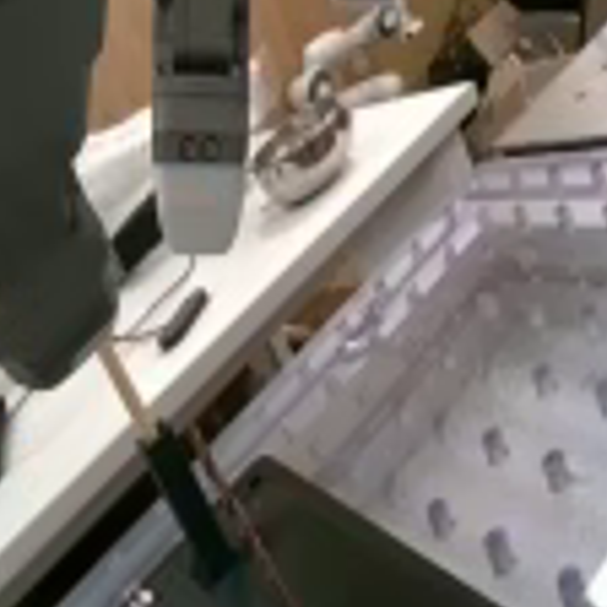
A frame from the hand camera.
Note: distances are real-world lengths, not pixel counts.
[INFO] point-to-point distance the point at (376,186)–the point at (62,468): 33.4 centimetres
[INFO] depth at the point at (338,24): 299.8 centimetres
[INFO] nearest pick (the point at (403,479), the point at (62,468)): the point at (403,479)
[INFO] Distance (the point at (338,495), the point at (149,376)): 42.8 centimetres
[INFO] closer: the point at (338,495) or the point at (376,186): the point at (338,495)
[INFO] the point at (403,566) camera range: 20.1 centimetres
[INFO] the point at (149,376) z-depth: 65.9 centimetres
